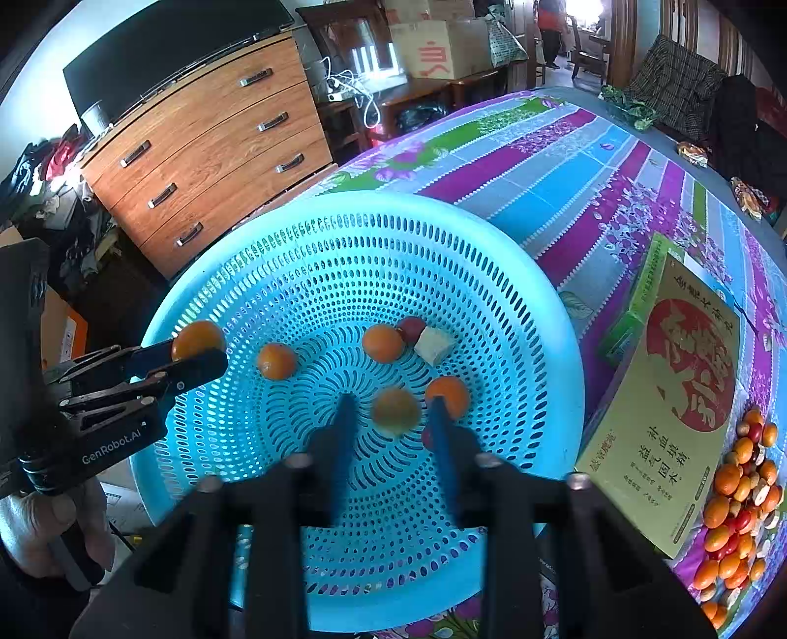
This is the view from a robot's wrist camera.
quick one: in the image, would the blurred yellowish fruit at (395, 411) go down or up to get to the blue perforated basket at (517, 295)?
up
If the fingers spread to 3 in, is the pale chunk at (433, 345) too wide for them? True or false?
False
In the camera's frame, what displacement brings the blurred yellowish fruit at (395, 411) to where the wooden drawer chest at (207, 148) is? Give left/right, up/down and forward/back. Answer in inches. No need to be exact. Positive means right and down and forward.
[-23, -24, +19]
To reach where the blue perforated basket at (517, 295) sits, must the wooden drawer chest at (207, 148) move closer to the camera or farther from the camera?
closer
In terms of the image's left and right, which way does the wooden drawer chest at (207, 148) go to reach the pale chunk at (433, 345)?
right
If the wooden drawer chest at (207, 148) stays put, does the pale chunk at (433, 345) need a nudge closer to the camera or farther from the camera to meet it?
farther
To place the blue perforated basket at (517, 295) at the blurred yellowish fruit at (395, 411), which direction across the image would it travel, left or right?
left
